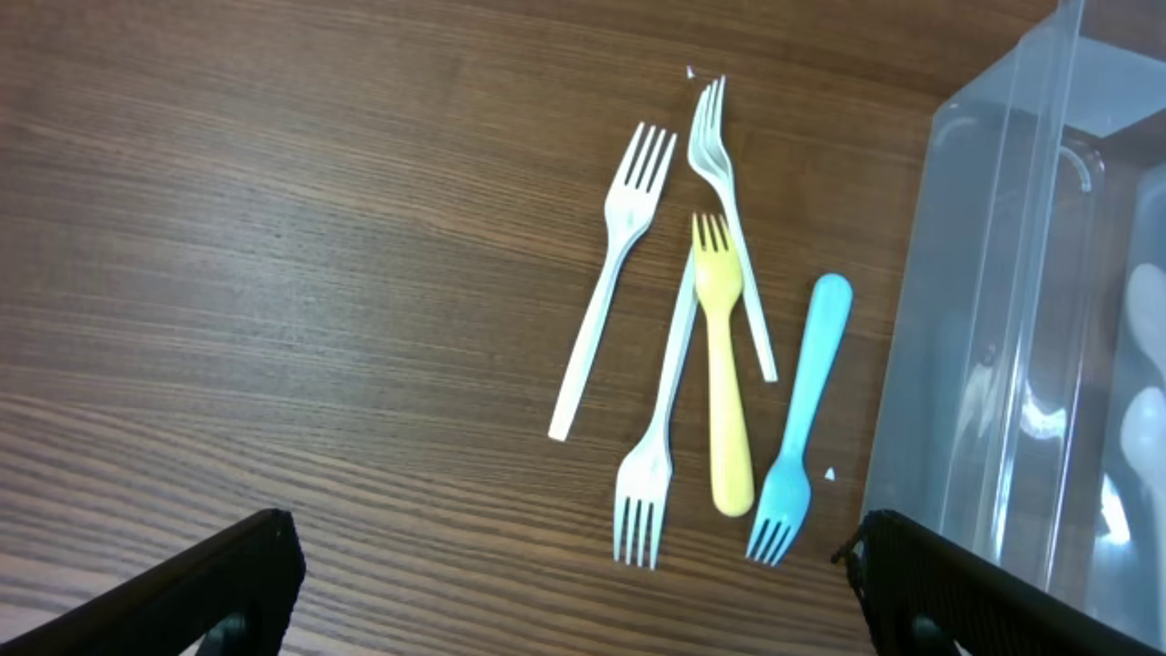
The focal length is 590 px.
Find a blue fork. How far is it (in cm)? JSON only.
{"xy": [784, 507], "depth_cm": 29.8}
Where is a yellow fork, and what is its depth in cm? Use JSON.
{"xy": [718, 263], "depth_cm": 31.4}
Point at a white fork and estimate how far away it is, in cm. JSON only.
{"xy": [633, 197], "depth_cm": 31.7}
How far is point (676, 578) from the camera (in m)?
0.295
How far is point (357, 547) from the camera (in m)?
0.285
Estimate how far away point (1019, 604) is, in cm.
6.3
